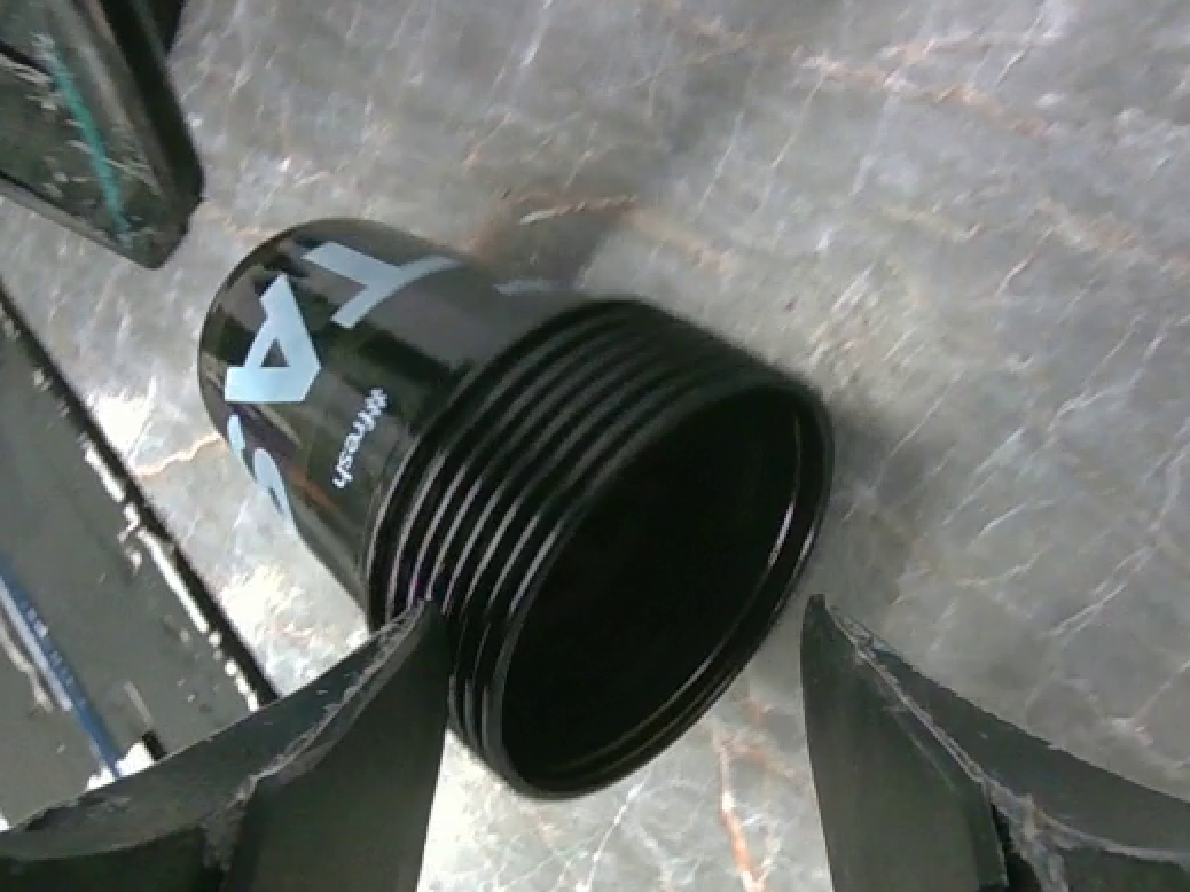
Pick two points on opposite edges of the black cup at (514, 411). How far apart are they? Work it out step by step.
Real size: about 12.2 cm
Edge pixels: (365, 223), (728, 680)
Apparent size = sqrt((728 - 365)^2 + (680 - 223)^2) = 584 px
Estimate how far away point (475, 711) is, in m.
0.16
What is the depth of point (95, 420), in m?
0.33
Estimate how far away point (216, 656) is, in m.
0.30
